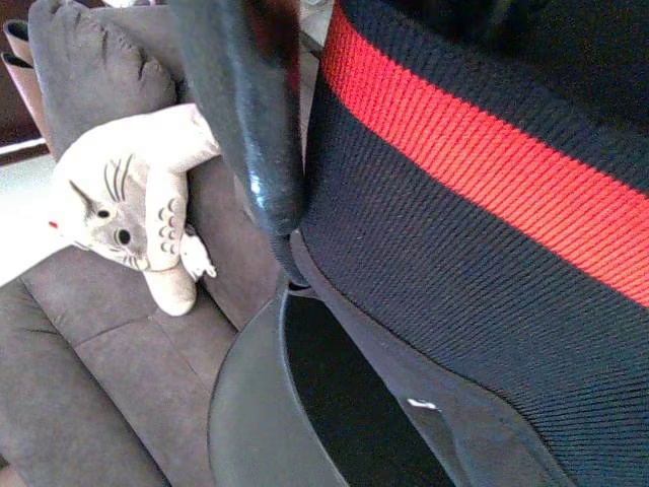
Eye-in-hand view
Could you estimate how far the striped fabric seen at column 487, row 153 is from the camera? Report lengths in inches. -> about 2.4 in
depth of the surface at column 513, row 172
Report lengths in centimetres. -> about 6.0 cm
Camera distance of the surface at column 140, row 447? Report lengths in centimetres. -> about 80.1 cm
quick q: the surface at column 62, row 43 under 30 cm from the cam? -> no
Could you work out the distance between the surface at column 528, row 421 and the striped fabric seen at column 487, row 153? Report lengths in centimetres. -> about 6.6 cm
